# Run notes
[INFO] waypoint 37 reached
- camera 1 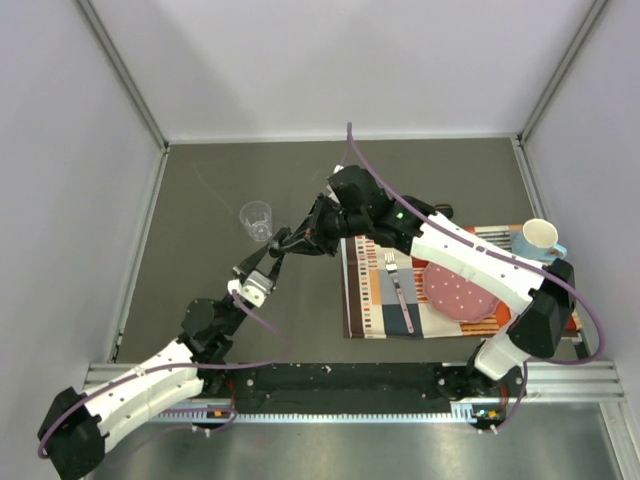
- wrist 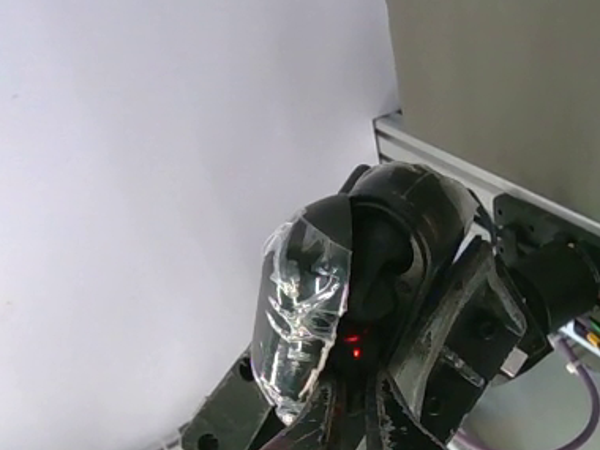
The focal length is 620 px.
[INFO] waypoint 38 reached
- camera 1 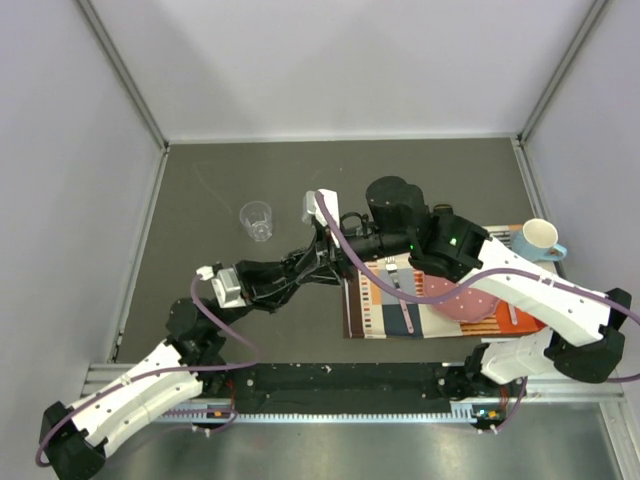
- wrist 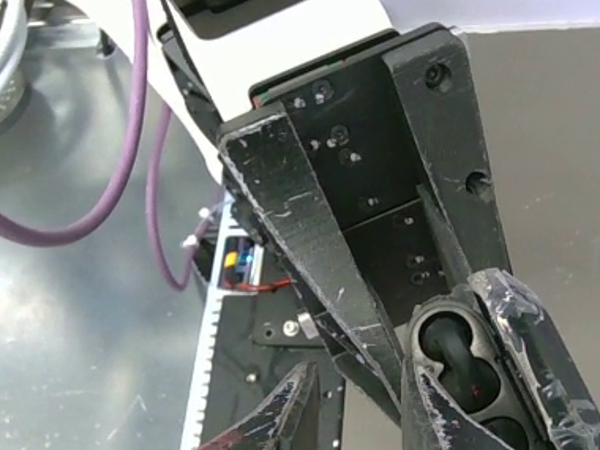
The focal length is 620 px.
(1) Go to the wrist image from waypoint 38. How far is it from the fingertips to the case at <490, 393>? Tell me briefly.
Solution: The case at <490, 393> sits 3.7 centimetres from the gripper's fingertips.
